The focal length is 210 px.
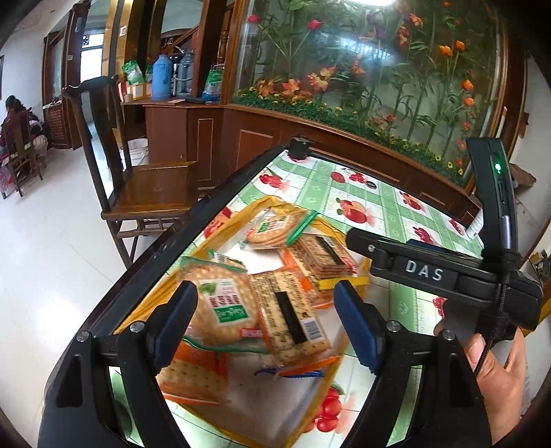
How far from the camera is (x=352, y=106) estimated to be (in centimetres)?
104.8

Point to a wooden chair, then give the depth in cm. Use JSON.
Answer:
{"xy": [151, 192], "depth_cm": 79.5}

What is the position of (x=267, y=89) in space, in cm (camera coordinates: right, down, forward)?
(1.6, -84.2, 112.2)

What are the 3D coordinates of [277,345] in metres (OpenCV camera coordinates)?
(0.011, 0.103, 0.162)

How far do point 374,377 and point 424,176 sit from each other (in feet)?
4.341

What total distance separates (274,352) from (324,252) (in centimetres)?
13.0

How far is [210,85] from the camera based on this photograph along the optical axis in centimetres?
115.1

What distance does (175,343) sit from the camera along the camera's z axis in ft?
0.255

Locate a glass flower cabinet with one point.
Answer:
(378,69)

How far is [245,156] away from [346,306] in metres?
1.388

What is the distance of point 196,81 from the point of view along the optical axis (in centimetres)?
112.8

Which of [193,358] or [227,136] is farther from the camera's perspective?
[227,136]

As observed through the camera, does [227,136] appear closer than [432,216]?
No

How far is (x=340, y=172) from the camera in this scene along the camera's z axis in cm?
57.2

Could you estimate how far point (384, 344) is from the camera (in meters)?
0.063

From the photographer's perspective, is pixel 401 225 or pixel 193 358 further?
pixel 401 225

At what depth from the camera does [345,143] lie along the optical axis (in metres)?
1.125

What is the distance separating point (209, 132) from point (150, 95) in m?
0.688

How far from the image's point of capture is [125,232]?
0.758 m
